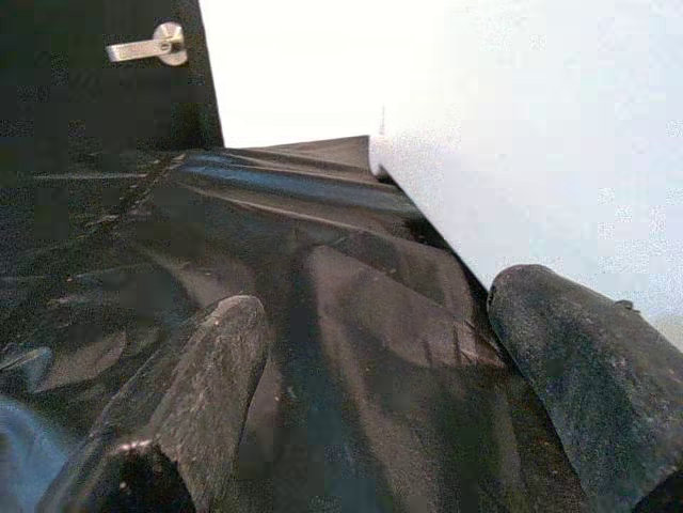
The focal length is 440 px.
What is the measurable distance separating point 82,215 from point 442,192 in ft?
1.05

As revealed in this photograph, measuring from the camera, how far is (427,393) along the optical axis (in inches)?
8.04

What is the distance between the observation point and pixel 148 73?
0.68 m

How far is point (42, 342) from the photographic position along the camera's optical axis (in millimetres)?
230

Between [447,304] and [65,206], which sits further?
[65,206]

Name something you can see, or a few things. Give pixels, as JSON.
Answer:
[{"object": "white leg", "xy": [535, 161]}]

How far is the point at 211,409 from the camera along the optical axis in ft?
0.23

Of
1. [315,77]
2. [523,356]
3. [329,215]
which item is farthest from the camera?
[315,77]

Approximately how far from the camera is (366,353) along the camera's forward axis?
0.23 m

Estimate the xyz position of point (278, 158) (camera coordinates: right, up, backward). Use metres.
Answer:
(-0.088, 0.127, -0.564)

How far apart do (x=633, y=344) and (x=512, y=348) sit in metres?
0.03

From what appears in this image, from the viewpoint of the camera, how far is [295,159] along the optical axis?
56.6 cm

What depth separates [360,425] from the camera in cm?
18.8

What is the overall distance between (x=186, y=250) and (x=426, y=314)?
0.604ft

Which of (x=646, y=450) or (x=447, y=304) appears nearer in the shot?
(x=646, y=450)

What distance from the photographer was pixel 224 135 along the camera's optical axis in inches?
25.63

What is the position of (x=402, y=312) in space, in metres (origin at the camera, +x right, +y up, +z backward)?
(0.033, -0.033, -0.257)
